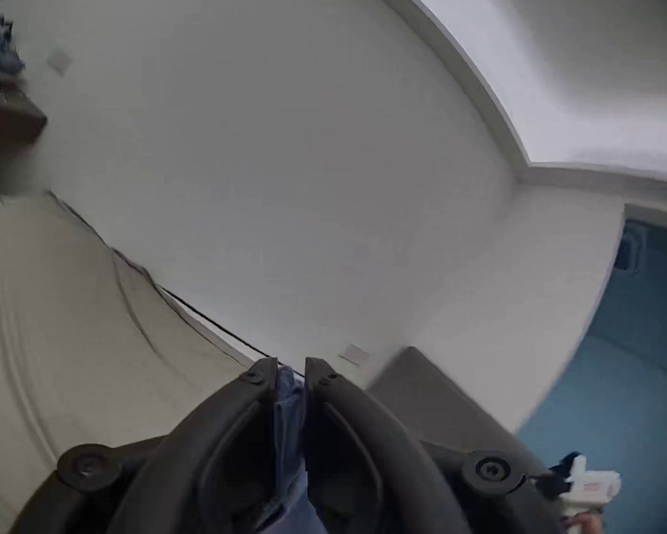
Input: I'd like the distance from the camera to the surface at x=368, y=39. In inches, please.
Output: Approximately 39.7 inches
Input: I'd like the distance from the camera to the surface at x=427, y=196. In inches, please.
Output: Approximately 52.3 inches
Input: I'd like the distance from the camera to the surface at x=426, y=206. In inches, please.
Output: Approximately 52.7 inches
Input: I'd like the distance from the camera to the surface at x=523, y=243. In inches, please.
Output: Approximately 55.9 inches
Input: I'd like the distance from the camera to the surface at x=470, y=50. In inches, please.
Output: Approximately 43.1 inches
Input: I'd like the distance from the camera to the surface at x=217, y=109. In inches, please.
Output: Approximately 35.6 inches
